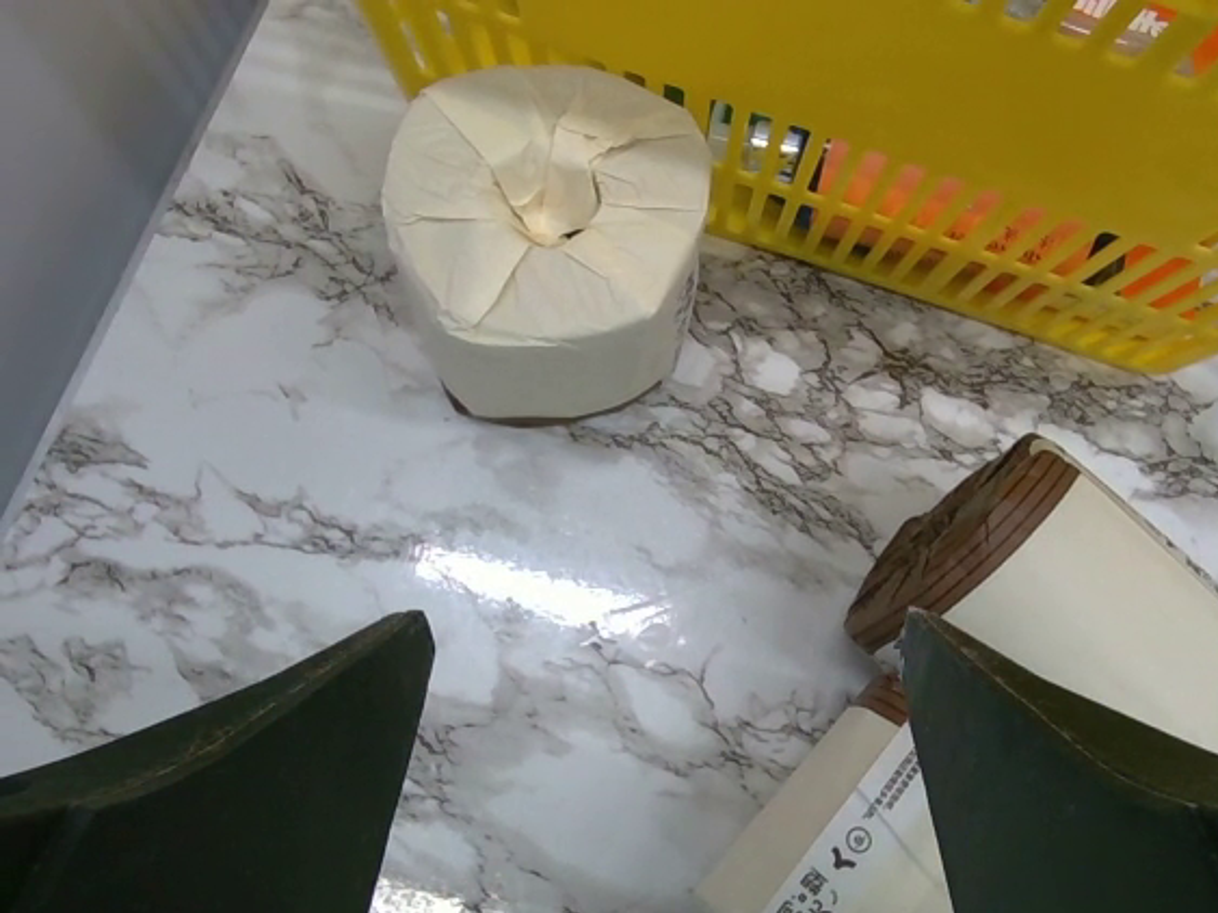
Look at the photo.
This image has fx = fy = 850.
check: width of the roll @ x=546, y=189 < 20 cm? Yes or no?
yes
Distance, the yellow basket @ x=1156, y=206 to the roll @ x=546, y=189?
210 mm
